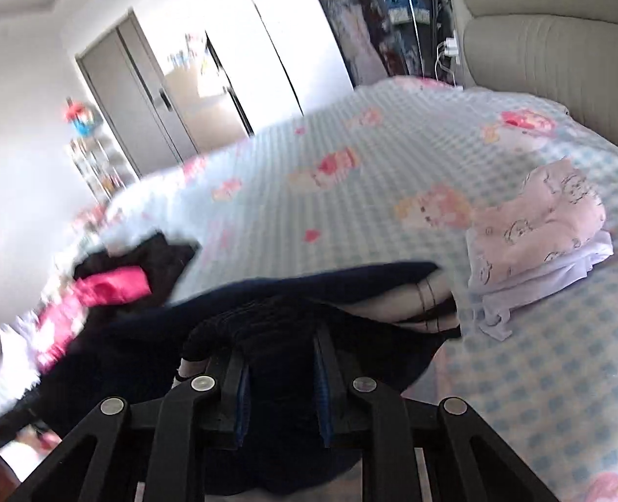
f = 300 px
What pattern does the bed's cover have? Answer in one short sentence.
It has a pale blue and white check with pink and red cartoon-like prints scattered over it.
what is distance between the folded pale pink garment at <536, 235> and the point at <466, 337>
Tell me briefly.
About 14.9 cm.
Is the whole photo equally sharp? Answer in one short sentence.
No, parts of it look blurry, such as the left side and the background.
The folded pale pink garment at <536, 235> — depth? Answer in a sentence.
The folded pale pink garment at <536, 235> sits about 27.9 cm away.
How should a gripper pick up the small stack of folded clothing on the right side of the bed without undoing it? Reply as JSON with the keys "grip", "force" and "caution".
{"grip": "take hold of all the layers together, ideally supporting them from below", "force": "gentle but firm enough that the layers don't slip", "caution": "lift slowly and keep it level so the folds stay in place"}
